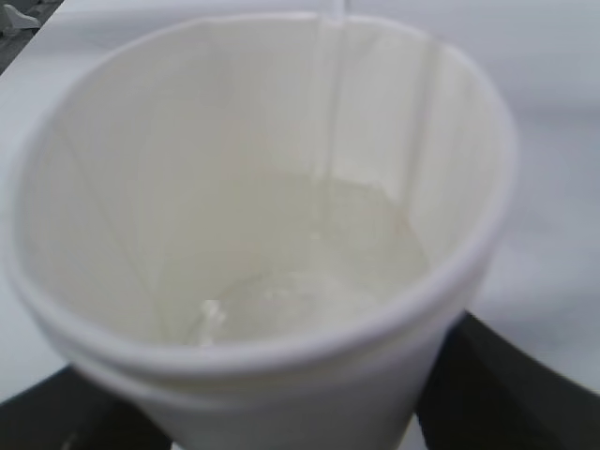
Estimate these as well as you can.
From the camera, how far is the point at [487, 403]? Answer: Around 0.069 meters.
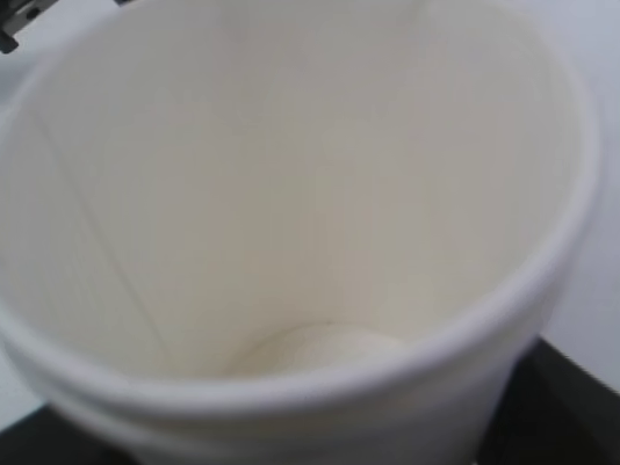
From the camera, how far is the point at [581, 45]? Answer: Around 0.476 meters.
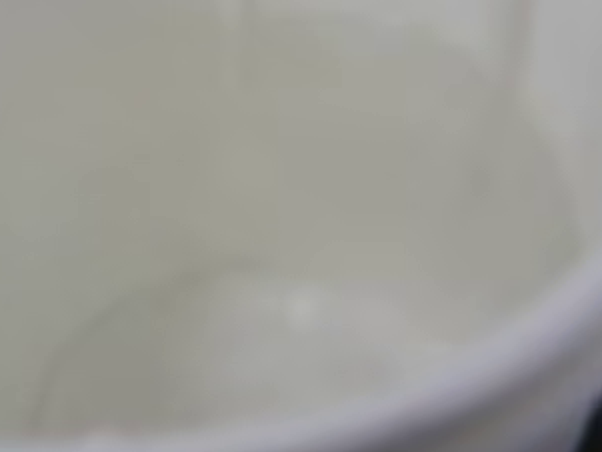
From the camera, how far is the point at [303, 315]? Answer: Around 0.155 meters.
